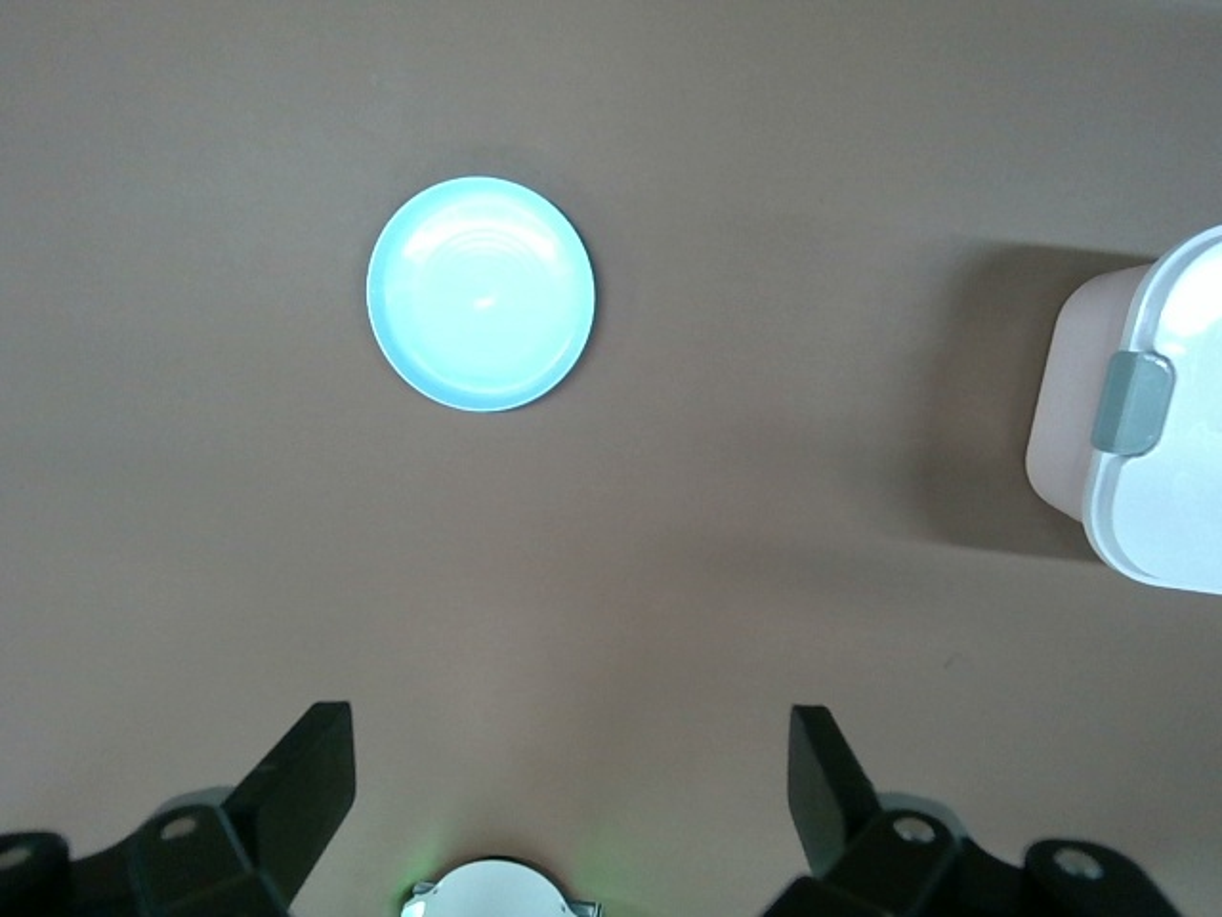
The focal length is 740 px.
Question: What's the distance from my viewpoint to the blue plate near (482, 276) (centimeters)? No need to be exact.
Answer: 60 centimeters

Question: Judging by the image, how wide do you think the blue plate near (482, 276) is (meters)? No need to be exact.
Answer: 0.19 meters

